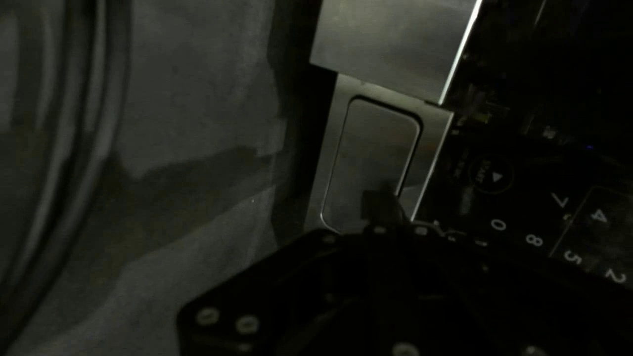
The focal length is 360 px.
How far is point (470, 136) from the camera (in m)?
0.134
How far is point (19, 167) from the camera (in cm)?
9.1
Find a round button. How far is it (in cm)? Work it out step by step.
Position in the image: (491, 172)
Edges: (491, 155), (491, 193)
Size in the image = 193 - 155 = 38 px
Physical size ≈ 1.5 cm
Distance from the camera = focal length · physical size / size in the image = 360 · 1.5 / 38 = 14.2 cm
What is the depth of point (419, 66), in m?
0.116
